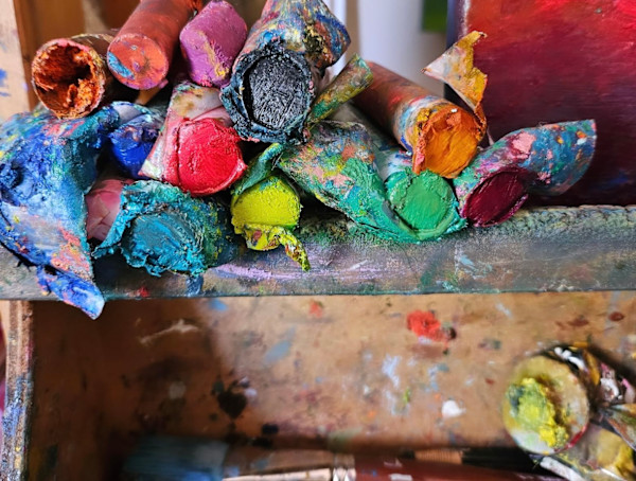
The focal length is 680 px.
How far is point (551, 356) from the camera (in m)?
0.32
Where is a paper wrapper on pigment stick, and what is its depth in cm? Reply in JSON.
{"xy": [524, 170], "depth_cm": 21.6}
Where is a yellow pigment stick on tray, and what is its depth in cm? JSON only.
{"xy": [269, 217], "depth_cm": 21.7}
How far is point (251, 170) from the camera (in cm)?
20.8
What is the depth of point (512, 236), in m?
0.23
